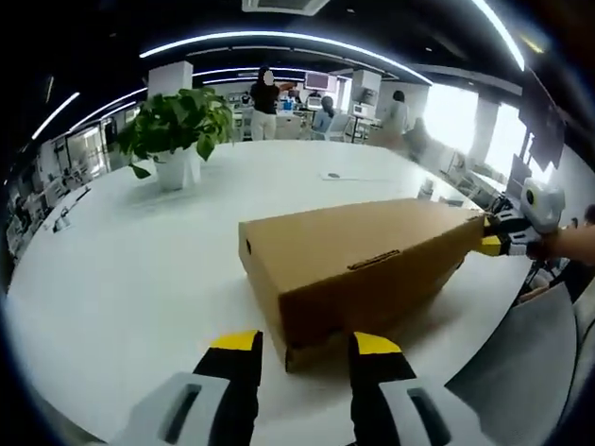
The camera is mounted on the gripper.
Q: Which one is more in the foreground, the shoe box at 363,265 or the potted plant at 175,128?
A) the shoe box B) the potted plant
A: A
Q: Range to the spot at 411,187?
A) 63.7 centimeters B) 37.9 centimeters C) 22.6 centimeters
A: A
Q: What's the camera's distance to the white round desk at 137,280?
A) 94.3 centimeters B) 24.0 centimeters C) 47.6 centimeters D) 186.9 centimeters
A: B
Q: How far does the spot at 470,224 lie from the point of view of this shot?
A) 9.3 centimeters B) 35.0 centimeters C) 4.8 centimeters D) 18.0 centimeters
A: D
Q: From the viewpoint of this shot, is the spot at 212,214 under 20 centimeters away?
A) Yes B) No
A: B
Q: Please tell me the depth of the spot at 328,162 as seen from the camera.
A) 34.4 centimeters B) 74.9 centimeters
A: B
